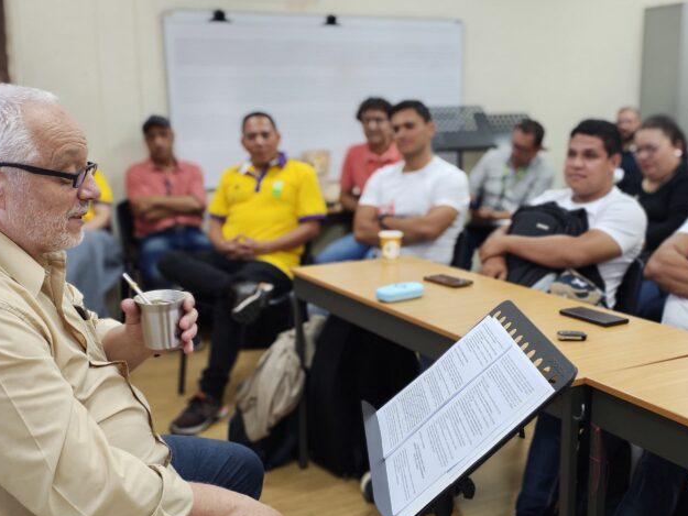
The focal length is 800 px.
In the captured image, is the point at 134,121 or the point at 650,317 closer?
the point at 650,317

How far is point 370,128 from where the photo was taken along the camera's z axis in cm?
467

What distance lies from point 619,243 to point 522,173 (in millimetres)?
2420

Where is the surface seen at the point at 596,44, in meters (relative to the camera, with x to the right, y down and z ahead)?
(2.05, -1.73, 6.51)

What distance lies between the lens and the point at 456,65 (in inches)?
234

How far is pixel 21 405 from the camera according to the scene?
44.0 inches

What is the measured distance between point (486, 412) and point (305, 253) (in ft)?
9.93

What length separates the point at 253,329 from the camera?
3687 millimetres

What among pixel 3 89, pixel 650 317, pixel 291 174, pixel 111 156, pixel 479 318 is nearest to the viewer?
pixel 3 89

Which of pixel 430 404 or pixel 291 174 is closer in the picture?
pixel 430 404

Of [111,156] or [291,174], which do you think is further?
[111,156]

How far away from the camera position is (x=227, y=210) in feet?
13.4

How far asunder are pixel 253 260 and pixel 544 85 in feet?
11.5

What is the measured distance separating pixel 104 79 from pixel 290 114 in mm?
1182

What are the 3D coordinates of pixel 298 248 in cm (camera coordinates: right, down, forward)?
(-22, -5, 398)

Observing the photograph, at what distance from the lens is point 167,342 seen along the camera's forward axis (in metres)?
1.53

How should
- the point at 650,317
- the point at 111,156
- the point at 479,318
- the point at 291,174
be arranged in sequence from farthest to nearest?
the point at 111,156
the point at 291,174
the point at 650,317
the point at 479,318

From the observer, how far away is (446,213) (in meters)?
3.33

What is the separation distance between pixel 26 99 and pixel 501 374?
2.84ft

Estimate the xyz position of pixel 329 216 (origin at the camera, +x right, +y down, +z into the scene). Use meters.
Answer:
(-0.09, -0.26, 4.97)

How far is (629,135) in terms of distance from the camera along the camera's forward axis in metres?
6.07

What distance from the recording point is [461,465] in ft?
3.71

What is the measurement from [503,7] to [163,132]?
2911 mm
